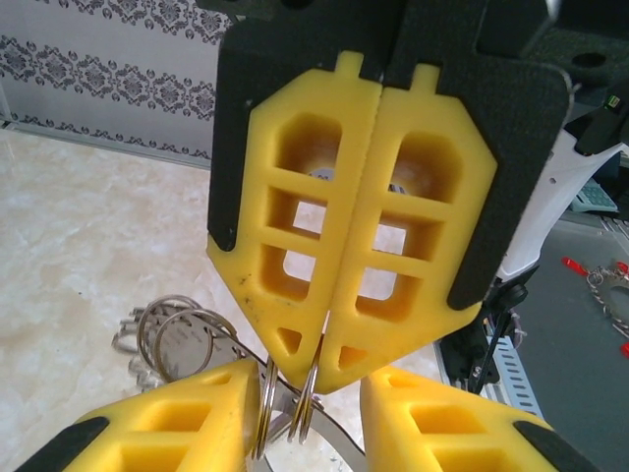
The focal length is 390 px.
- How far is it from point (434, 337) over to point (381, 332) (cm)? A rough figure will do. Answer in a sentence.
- The 3D distance between point (434, 337) and point (381, 332) comes to 1 cm.
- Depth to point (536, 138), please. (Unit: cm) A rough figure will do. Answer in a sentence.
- The distance from the camera to point (536, 138) is 6 cm.
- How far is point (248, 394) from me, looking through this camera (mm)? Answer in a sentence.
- The estimated depth of point (248, 394) from the camera is 79 mm.
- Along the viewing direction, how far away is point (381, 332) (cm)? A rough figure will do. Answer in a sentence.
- The camera sees point (381, 332) at a depth of 7 cm.
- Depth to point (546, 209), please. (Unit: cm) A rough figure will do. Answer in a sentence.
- Point (546, 209) lies at roughly 34 cm from the camera.
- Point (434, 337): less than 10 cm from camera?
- Yes
